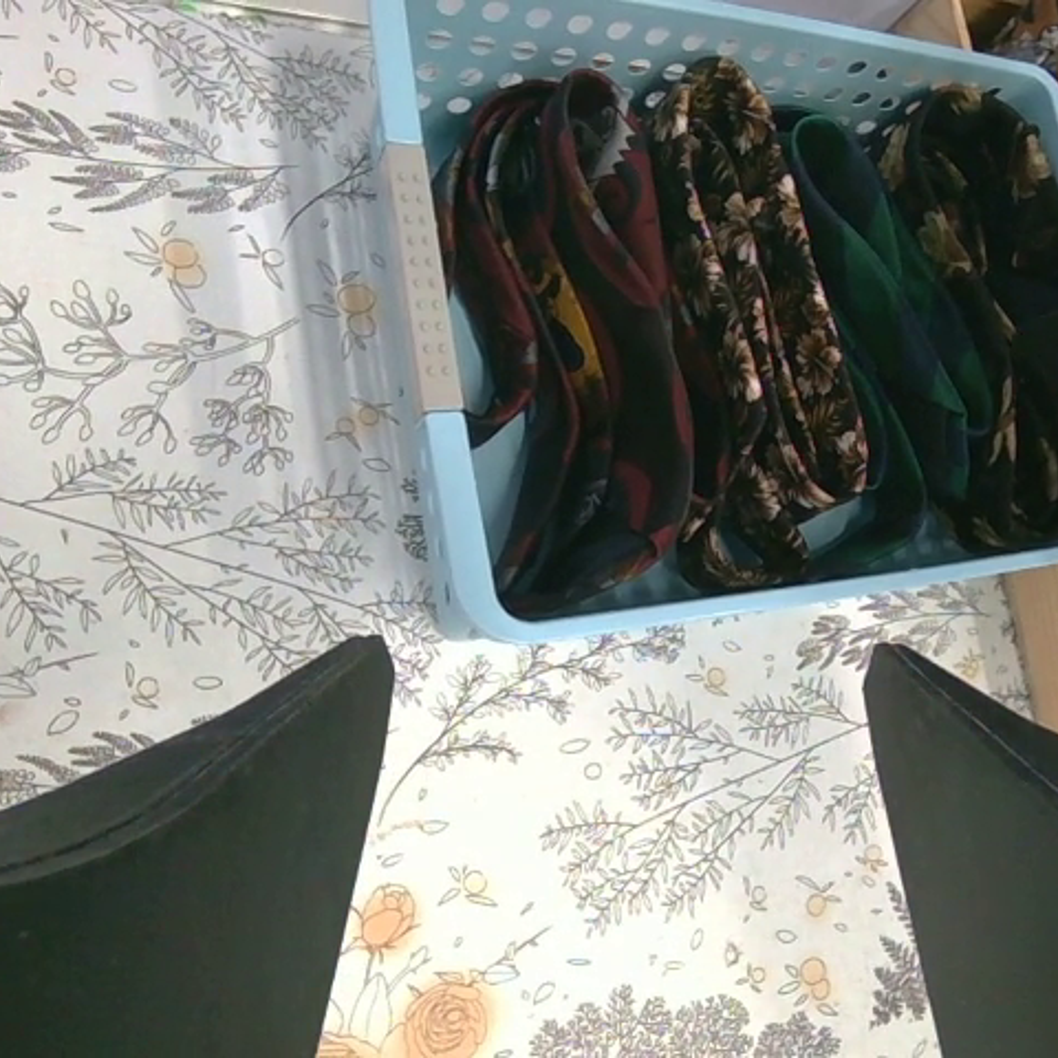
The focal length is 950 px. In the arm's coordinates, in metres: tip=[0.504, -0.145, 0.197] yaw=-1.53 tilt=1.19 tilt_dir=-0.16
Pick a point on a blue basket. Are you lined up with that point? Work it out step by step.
Blue basket: at (457, 45)
Going straight down, the gripper lands at: (387, 733)
Error right in the image ≈ -0.006 m (measured parallel to the ground, though from here the point appears right of the landing spot)
Error up in the image ≈ 0.220 m
Image right, in the arm's axes = (cos(yaw), sin(yaw)) = (cos(-1.53), sin(-1.53)) = (0.041, -0.999)
Image up, in the arm's axes = (-sin(yaw), cos(yaw)) = (0.999, 0.041)
Move = error right × image right + error up × image up = -0.006 × (0.041, -0.999) + 0.220 × (0.999, 0.041) = (0.220, 0.015) m
Target = tip + move = (0.504, -0.145) + (0.220, 0.015) = (0.724, -0.130) m
Distance to move = √(0.220² + 0.015²) = 0.221 m
Lined up (within 0.02 m)? 0.221 ≥ 0.02, so no
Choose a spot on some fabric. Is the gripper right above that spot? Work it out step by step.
Fabric: at (962, 155)
Going straight down, the gripper lands at: (387, 733)
Error right in the image ≈ 0.206 m
Error up in the image ≈ 0.239 m
Image right, in the arm's axes = (cos(yaw), sin(yaw)) = (cos(-1.53), sin(-1.53)) = (0.041, -0.999)
Image up, in the arm's axes = (-sin(yaw), cos(yaw)) = (0.999, 0.041)
Move = error right × image right + error up × image up = 0.206 × (0.041, -0.999) + 0.239 × (0.999, 0.041) = (0.247, -0.196) m
Target = tip + move = (0.504, -0.145) + (0.247, -0.196) = (0.751, -0.341) m
Distance to move = √(0.247² + (-0.196)²) = 0.315 m
Lined up (within 0.02 m)? 0.315 ≥ 0.02, so no
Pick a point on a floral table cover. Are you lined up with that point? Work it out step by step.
Floral table cover: at (67, 497)
Going straight down, the gripper lands at: (387, 733)
Error right in the image ≈ -0.100 m
Error up in the image ≈ 0.066 m
Image right, in the arm's axes = (cos(yaw), sin(yaw)) = (cos(-1.53), sin(-1.53)) = (0.041, -0.999)
Image up, in the arm's axes = (-sin(yaw), cos(yaw)) = (0.999, 0.041)
Move = error right × image right + error up × image up = -0.100 × (0.041, -0.999) + 0.066 × (0.999, 0.041) = (0.062, 0.103) m
Target = tip + move = (0.504, -0.145) + (0.062, 0.103) = (0.566, -0.042) m
Distance to move = √(0.062² + 0.103²) = 0.120 m
Lined up (within 0.02 m)? 0.120 ≥ 0.02, so no
